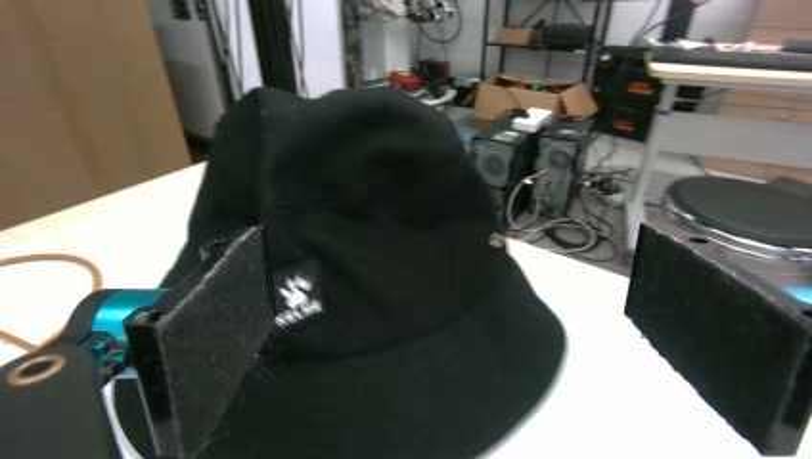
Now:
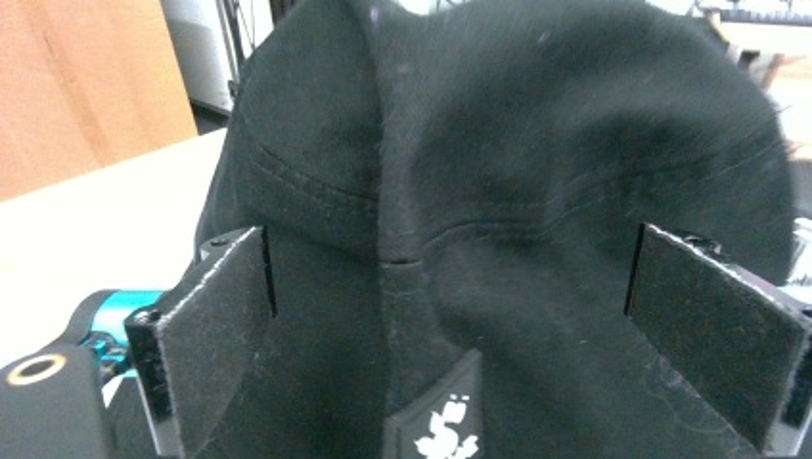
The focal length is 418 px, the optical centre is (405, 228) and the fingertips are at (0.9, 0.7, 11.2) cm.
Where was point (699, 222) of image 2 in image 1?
[441, 200]
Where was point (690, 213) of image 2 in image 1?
[435, 195]
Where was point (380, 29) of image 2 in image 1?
[266, 118]
